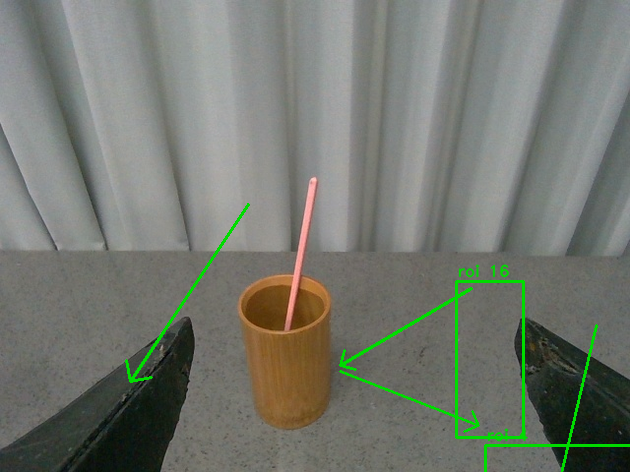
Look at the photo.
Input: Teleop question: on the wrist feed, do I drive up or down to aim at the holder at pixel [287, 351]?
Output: down
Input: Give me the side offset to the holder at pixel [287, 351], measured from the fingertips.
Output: 3.1 cm to the left
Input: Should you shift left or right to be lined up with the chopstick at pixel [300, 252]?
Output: left
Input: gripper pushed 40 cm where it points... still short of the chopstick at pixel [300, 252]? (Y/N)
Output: N
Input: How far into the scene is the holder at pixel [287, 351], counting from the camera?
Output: 32.4 cm
